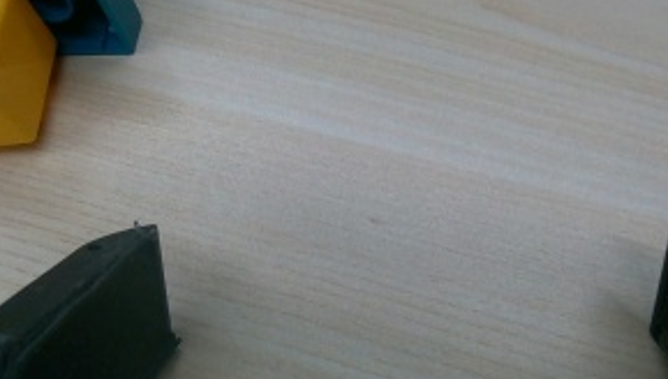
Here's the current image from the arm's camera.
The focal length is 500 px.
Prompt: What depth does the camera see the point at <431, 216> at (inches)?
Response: Approximately 4.2 inches

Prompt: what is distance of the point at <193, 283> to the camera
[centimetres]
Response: Approximately 10.2 centimetres

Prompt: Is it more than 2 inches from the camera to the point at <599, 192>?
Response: Yep

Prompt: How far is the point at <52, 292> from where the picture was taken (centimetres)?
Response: Approximately 6.3 centimetres

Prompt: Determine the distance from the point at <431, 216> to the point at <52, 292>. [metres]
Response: Approximately 0.070 metres

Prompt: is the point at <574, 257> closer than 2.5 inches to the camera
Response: Nope

